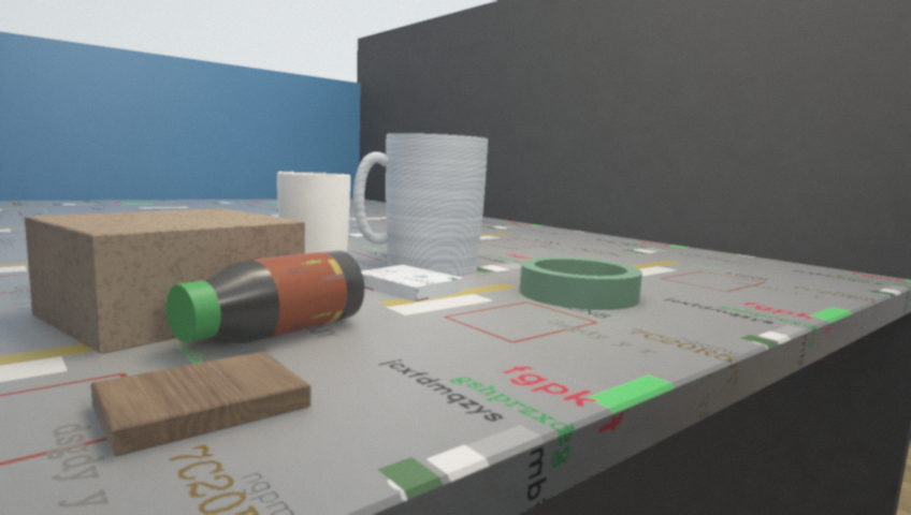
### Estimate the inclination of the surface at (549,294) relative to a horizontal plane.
90 degrees

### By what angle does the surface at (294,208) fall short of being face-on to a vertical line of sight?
88 degrees

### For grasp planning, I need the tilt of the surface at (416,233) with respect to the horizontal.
87 degrees

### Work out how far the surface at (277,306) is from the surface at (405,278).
155 mm

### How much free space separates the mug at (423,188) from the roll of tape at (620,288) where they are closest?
61 mm

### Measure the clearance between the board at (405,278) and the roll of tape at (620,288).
49 mm

